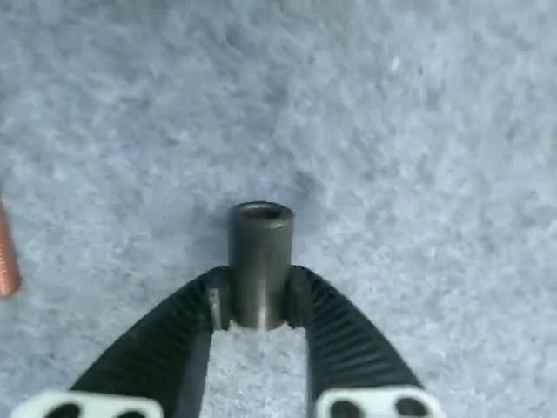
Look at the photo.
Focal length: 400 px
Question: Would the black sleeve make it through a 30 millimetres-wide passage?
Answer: Yes.

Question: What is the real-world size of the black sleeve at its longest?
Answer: Roughly 36 millimetres.

